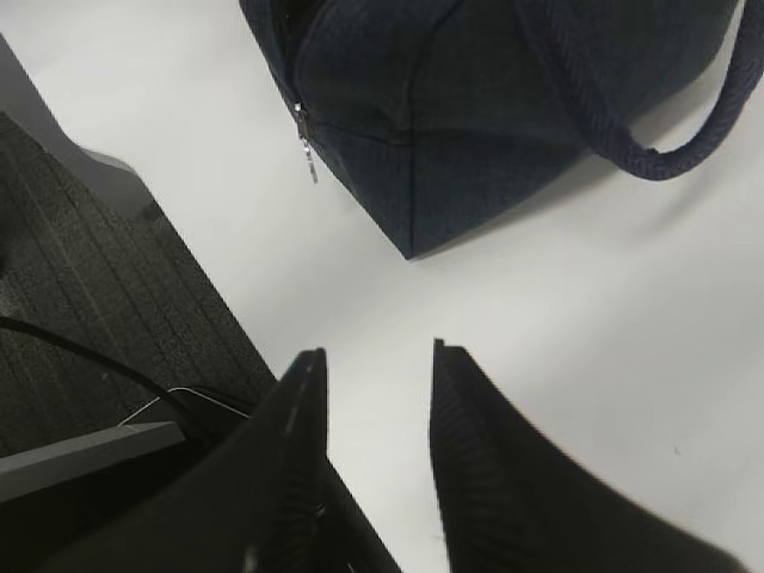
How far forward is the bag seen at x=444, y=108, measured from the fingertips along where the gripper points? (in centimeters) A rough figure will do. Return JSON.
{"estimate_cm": 14}
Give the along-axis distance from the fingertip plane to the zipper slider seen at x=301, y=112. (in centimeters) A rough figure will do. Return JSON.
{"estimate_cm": 18}
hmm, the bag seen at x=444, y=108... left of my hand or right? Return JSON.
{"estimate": "right"}
